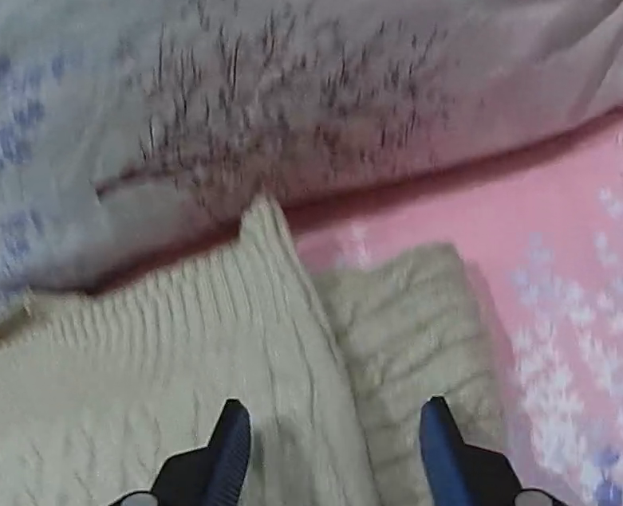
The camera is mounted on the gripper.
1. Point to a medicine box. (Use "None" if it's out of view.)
None
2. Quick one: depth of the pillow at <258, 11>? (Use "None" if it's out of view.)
14.5 cm.
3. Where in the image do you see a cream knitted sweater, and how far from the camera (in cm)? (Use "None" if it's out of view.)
<81, 411>, 16.6 cm
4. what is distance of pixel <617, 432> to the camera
11.3 cm.
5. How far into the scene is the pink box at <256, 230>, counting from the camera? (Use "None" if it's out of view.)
None
